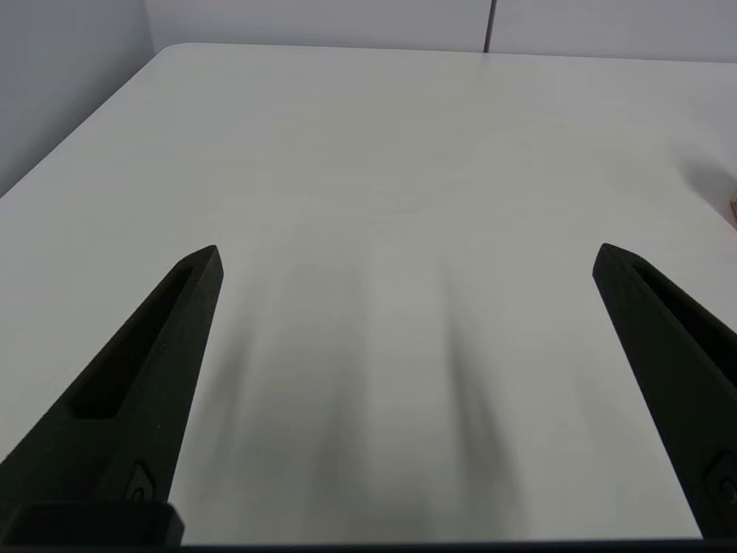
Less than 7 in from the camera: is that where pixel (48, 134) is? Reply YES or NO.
NO
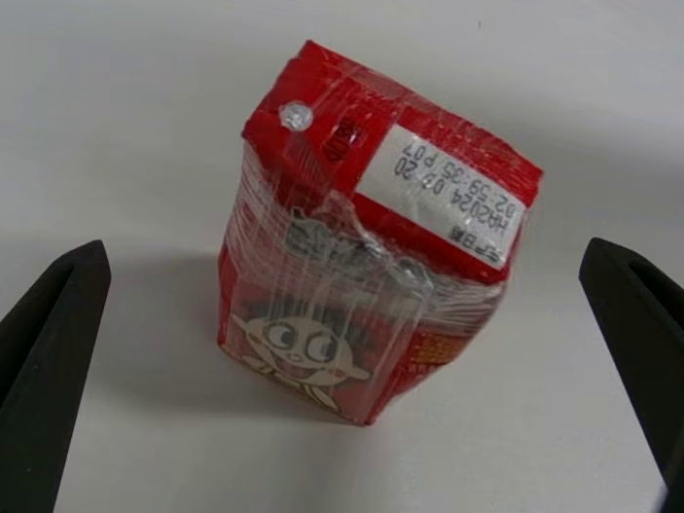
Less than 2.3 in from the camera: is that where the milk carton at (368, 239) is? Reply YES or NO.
NO
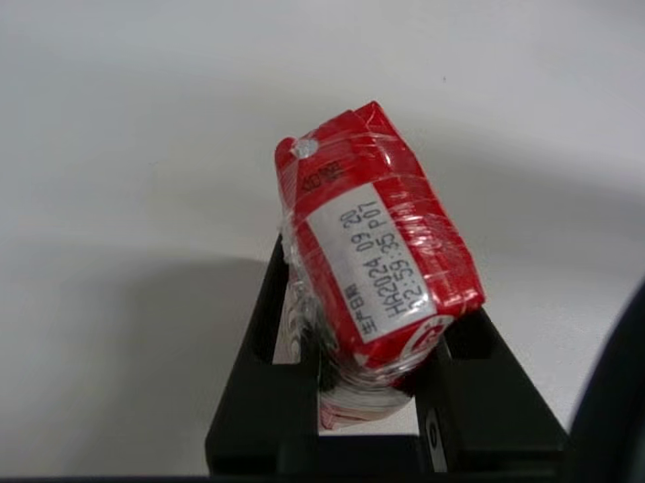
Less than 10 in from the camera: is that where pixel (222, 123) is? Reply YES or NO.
YES
